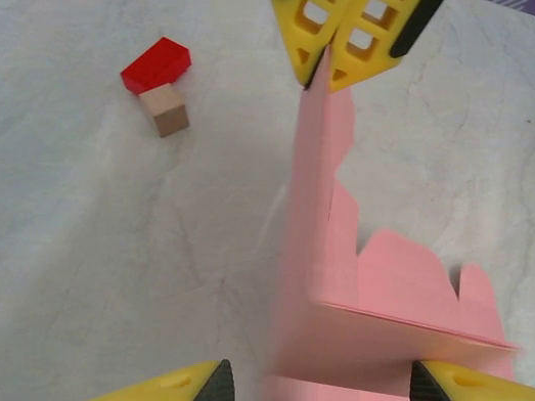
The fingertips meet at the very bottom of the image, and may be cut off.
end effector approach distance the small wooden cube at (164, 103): 29.9 cm.
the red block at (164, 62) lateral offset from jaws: Left 14.8 cm.
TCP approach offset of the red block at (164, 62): 34.7 cm.
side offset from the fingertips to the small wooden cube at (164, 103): Left 13.6 cm.
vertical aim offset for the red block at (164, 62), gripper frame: Up 4.9 cm.
